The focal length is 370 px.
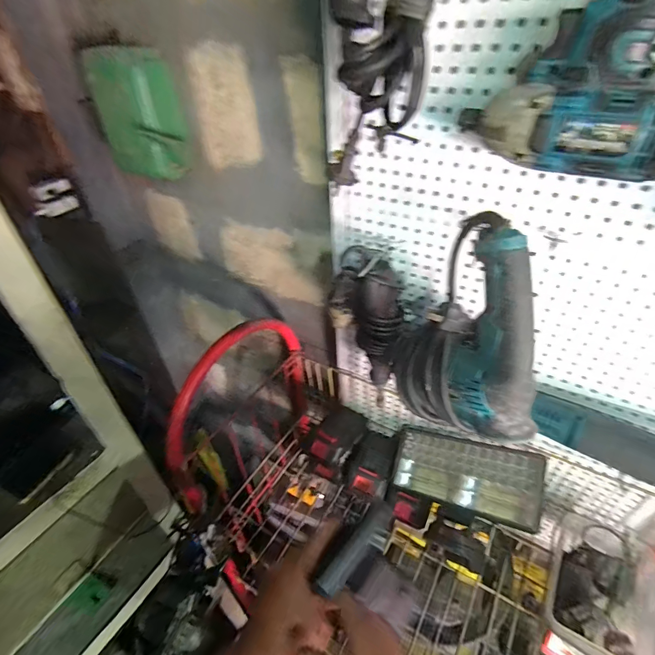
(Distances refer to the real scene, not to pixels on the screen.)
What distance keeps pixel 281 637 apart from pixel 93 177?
758 mm

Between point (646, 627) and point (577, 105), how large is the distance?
22.73 inches

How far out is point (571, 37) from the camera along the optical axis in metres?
0.249

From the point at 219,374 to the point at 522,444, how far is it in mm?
779

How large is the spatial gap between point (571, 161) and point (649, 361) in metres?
0.260

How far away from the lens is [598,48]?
0.789ft

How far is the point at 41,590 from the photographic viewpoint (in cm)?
52.2

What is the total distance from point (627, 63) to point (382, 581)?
515 millimetres

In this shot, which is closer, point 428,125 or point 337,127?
point 428,125

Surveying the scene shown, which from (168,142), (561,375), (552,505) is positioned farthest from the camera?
(552,505)

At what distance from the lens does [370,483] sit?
0.633 m

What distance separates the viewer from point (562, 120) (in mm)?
257

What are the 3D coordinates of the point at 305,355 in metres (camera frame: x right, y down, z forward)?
(-0.044, 0.055, 0.740)

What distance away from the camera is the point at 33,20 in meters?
0.551

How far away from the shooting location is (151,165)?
56.8 centimetres

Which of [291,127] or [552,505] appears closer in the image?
[291,127]

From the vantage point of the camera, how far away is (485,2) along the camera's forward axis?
29.9cm

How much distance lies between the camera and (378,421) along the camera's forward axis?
71.2 cm

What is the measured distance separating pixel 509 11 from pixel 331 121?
0.611 ft

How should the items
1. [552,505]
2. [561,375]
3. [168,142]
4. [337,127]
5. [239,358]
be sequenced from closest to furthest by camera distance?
[337,127] → [561,375] → [168,142] → [552,505] → [239,358]

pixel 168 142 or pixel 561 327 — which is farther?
pixel 168 142

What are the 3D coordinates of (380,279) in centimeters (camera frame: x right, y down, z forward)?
(6.3, -5.7, 44.7)

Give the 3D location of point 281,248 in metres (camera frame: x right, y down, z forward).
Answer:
(-0.077, -0.133, 0.629)
